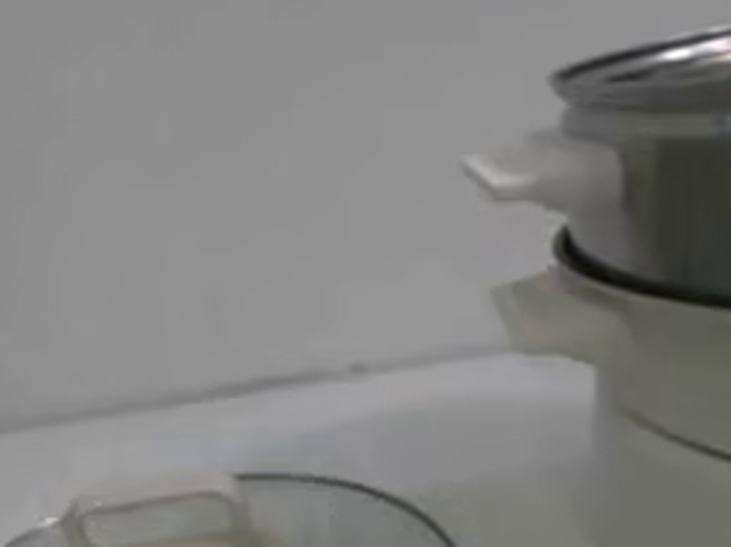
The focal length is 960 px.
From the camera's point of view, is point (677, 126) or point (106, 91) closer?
point (677, 126)

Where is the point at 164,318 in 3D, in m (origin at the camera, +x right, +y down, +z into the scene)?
(-0.158, 0.035, 0.739)

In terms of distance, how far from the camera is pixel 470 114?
0.725 meters

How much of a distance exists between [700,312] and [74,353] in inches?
20.83

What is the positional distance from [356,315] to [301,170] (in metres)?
0.120

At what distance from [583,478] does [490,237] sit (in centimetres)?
24.6

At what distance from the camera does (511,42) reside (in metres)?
0.716

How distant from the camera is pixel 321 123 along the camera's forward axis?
716 mm

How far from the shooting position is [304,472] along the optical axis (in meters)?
0.596

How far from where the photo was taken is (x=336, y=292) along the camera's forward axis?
2.449 ft

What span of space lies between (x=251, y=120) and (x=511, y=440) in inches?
11.61

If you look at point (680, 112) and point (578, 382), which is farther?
point (578, 382)

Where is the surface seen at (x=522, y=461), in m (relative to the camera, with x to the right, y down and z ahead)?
(0.090, 0.111, 0.577)

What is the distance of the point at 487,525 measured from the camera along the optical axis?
50.8 centimetres

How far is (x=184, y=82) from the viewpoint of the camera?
700 mm

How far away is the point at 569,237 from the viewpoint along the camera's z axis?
43.0cm
